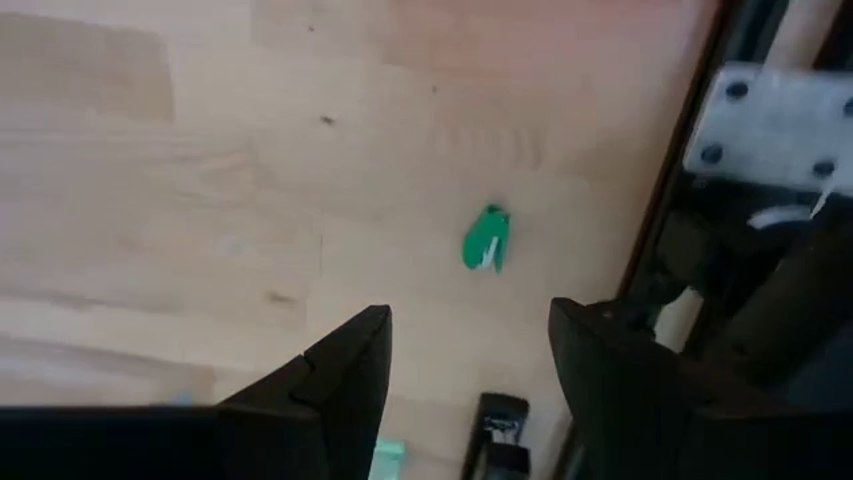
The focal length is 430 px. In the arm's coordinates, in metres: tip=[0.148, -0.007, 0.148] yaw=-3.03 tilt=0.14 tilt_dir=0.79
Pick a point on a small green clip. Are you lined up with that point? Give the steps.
Small green clip: pixel (484, 247)
Spot straight below the gripper: (477, 157)
Offset right in the image ≈ 0.007 m
Offset up in the image ≈ -0.051 m
Image right, in the arm's axes = (cos(yaw), sin(yaw)) = (cos(-3.03), sin(-3.03)) = (-0.994, -0.111)
Image up, in the arm's axes = (-sin(yaw), cos(yaw)) = (0.111, -0.994)
Move = offset right · image right + offset up · image up = 0.007 · (-0.994, -0.111) + (-0.051) · (0.111, -0.994) = (-0.013, 0.050) m
Goal = tip + move = (0.148, -0.007) + (-0.013, 0.050) = (0.135, 0.043) m
Length of the move = √((-0.013)² + 0.050²) = 0.052 m
Lined up (within 0.02 m)? 0.052 ≥ 0.02, so no
